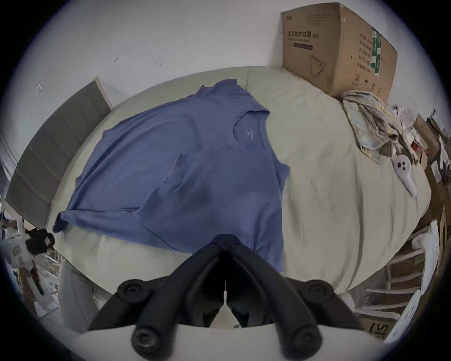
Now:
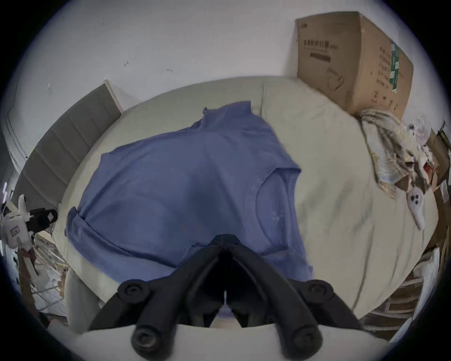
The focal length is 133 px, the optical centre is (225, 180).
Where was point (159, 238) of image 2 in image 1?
[151, 201]
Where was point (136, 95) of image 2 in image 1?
[125, 90]
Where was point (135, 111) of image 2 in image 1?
[125, 104]
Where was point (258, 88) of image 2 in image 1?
[243, 76]
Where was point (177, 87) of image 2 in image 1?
[165, 80]
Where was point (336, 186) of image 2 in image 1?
[317, 148]
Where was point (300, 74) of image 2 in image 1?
[285, 64]
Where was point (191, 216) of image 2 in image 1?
[181, 177]
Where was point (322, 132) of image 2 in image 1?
[303, 108]
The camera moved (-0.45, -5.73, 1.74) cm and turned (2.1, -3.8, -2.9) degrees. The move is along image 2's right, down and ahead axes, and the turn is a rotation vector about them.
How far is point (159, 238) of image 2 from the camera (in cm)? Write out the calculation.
Same point in image 1: (151, 201)
Lens distortion: too large to triangulate
Depth by eye ≈ 18.5 cm
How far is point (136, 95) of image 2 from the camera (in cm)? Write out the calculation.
Same point in image 1: (125, 90)
Lens distortion: too large to triangulate
Depth by eye ≈ 80.8 cm
